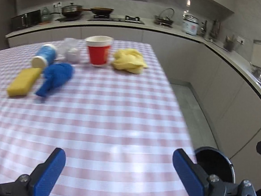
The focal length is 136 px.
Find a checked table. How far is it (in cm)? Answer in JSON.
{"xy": [86, 128], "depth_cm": 22.2}
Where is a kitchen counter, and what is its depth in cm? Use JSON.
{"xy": [151, 25], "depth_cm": 145.5}
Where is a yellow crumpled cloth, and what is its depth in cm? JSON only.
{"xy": [128, 60], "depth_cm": 34.4}
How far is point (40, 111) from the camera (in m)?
0.24
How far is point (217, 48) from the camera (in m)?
1.19
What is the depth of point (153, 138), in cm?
21.6
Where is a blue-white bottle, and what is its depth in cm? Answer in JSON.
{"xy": [44, 56], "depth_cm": 33.1}
